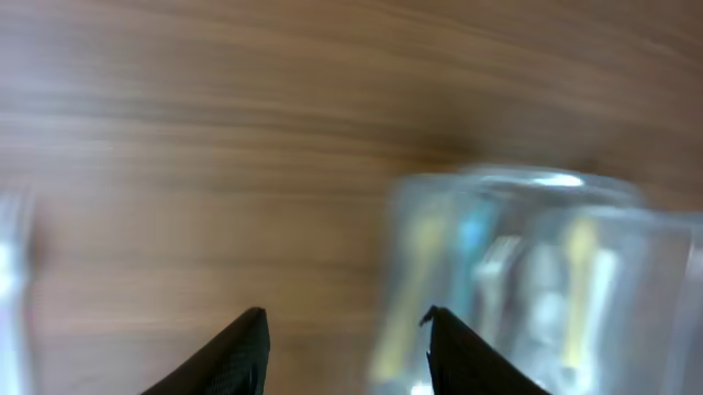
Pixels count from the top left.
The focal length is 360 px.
<question>What distance is the containers located at (527, 286) from the robot's fingertips?
(1) 16.3 cm (2) 28.6 cm</question>
<answer>2</answer>
